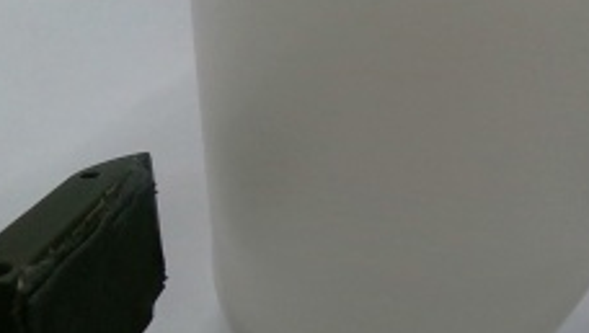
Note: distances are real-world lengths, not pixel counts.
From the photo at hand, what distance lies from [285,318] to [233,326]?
0.091ft

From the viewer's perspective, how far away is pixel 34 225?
0.08m

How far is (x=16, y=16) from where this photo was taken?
9.71 inches

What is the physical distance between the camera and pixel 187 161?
0.637 feet

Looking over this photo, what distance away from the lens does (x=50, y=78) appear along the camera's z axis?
220 mm

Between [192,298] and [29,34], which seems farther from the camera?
[29,34]

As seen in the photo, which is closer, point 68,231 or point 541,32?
point 541,32

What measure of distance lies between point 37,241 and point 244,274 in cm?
3.6

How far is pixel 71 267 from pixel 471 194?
0.05 metres

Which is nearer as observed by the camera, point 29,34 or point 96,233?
point 96,233

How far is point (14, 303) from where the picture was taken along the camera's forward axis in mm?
66

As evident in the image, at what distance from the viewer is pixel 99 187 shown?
87 mm

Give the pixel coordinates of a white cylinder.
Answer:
(471, 122)

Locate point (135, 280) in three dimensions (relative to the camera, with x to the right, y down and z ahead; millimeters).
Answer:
(-24, 17, 88)

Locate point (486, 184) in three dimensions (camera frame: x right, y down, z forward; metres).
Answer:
(0.026, 0.002, 0.075)

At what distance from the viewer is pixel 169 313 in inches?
6.12

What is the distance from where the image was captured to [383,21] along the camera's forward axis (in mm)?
58

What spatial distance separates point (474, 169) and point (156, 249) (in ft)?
0.17
